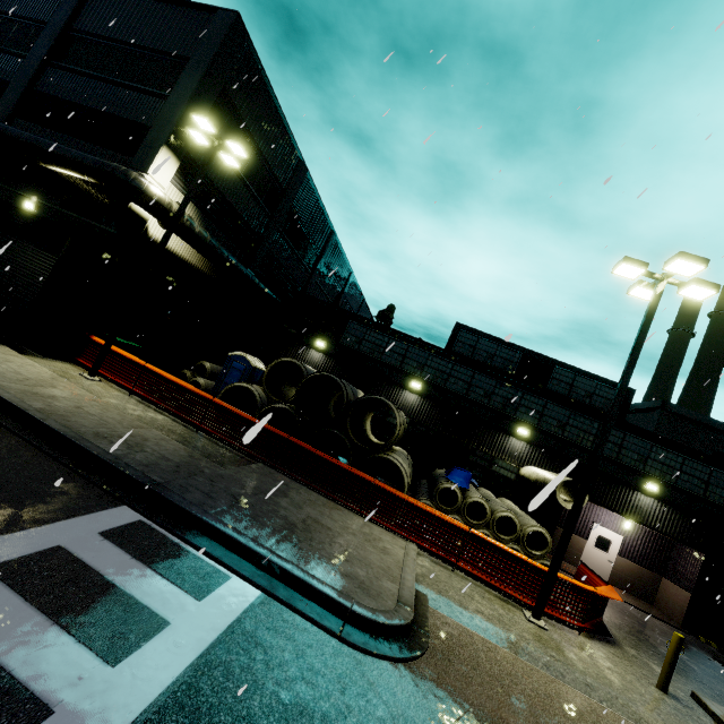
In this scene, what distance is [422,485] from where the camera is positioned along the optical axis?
16766 millimetres

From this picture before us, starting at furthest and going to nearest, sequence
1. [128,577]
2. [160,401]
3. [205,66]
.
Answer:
1. [205,66]
2. [160,401]
3. [128,577]

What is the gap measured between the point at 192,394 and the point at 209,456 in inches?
116

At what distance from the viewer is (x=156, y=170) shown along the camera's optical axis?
2889mm

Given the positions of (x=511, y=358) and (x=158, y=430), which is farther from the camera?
(x=511, y=358)

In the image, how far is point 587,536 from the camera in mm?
19094

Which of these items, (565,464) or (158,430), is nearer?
(158,430)

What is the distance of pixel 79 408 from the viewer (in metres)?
8.99

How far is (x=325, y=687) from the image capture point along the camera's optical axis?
441 centimetres

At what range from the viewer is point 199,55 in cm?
1421

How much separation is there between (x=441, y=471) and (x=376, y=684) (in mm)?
13122

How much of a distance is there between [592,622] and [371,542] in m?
7.01

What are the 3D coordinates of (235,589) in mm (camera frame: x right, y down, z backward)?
(-1889, 3414, -5422)

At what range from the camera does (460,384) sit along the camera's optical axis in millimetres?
19812

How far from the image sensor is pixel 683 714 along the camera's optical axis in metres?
7.84

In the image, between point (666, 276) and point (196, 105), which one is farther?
point (196, 105)

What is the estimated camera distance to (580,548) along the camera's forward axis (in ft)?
62.5

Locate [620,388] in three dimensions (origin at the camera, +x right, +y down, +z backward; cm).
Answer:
(701, 72, -981)

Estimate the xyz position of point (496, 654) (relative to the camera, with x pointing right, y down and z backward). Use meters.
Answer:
(2.59, 5.65, -7.00)

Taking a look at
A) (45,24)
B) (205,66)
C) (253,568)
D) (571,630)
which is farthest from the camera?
(45,24)

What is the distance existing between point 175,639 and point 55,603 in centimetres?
132

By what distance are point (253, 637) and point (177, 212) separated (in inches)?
538

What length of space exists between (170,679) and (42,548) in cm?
242
